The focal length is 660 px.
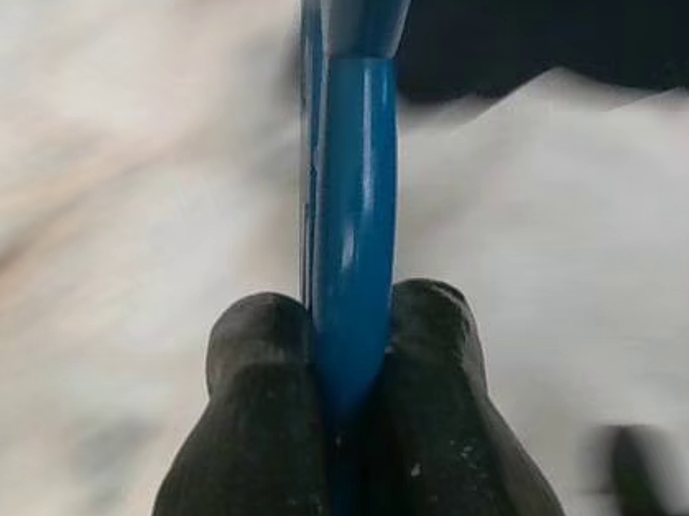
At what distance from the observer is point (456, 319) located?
8.7cm

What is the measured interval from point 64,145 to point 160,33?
181mm

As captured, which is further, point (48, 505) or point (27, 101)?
point (27, 101)

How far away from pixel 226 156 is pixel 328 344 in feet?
2.35

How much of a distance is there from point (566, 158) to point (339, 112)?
0.80 meters

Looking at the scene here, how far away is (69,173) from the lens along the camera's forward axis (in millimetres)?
738

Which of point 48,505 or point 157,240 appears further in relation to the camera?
point 157,240

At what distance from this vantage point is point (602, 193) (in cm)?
82.8

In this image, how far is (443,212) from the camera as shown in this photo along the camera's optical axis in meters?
0.79

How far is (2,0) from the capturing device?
784 mm

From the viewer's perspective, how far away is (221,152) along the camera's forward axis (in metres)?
0.77

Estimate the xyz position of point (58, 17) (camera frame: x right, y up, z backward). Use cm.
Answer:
(-34.9, 29.5, -78.6)

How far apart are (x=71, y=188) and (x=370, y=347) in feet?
2.42

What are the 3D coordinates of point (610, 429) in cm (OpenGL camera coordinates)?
(29.4, -19.1, -74.5)

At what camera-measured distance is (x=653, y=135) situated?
855 millimetres

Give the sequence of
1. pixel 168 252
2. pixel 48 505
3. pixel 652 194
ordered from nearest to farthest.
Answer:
1. pixel 48 505
2. pixel 168 252
3. pixel 652 194

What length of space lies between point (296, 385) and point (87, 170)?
0.74 m

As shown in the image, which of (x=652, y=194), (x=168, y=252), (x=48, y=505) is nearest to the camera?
(x=48, y=505)

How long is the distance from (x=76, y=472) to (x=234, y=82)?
1.561 ft

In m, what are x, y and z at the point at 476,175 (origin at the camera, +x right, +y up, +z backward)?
(0.154, 0.097, -0.805)

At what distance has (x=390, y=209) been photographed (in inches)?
3.04

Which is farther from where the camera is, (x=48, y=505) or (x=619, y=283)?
(x=619, y=283)

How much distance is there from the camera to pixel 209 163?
76.4 cm
